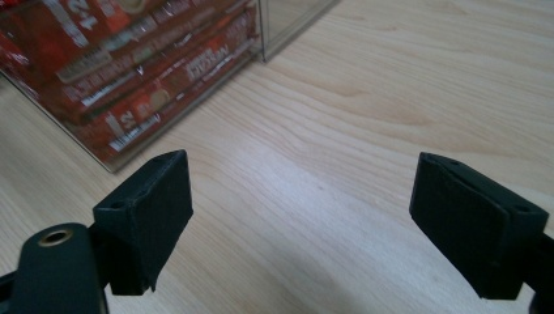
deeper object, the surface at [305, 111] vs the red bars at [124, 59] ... the surface at [305, 111]
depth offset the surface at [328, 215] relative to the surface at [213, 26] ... -3 centimetres
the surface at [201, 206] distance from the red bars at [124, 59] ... 9 centimetres
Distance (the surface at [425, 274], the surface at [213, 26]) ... 19 centimetres
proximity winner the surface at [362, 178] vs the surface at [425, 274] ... the surface at [425, 274]
